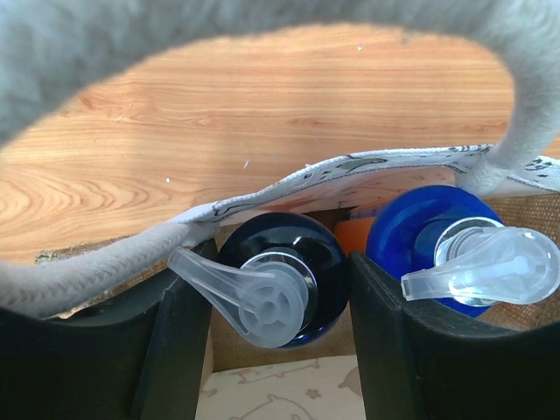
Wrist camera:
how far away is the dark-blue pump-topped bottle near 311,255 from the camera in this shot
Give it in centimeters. 12.9 centimeters
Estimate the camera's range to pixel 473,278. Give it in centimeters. 9.3 centimeters
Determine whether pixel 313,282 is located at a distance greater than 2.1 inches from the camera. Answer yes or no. yes
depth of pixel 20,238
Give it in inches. 11.1 inches
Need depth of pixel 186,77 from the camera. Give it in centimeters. 27.1 centimeters
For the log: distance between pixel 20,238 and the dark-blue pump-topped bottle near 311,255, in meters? 0.278 meters
